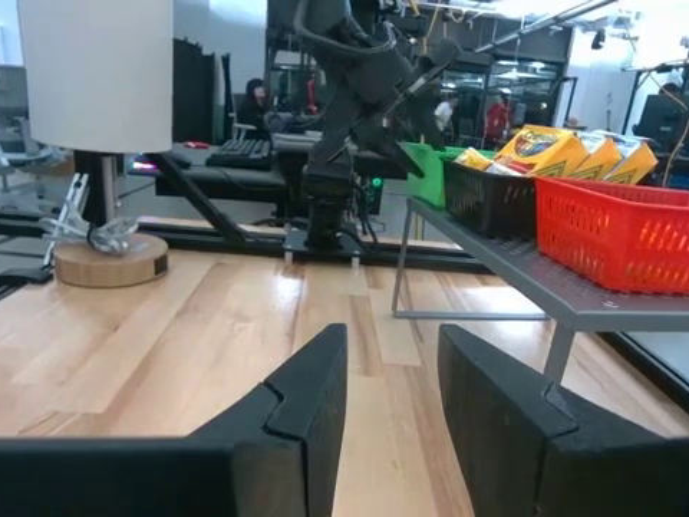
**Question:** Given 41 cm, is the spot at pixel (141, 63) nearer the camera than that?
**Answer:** no

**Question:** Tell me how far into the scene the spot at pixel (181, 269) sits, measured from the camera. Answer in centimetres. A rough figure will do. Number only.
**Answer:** 67

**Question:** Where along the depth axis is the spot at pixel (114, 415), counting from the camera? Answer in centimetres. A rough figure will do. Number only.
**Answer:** 37

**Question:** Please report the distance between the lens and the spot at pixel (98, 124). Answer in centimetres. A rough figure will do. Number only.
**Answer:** 53

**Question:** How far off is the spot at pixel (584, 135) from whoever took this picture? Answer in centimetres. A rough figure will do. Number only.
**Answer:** 39

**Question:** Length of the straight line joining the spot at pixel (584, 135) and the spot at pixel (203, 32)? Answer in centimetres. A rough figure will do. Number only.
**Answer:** 366

